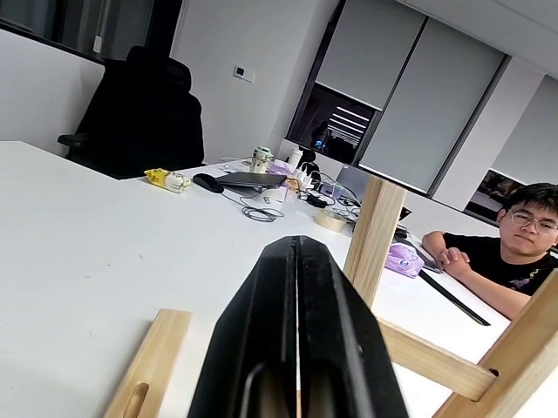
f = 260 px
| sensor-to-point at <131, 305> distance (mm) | 302 |
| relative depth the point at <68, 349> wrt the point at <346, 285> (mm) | 161 |
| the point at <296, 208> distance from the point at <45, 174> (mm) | 734 |
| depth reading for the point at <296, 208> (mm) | 1048 |
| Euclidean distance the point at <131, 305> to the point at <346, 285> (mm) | 313 |
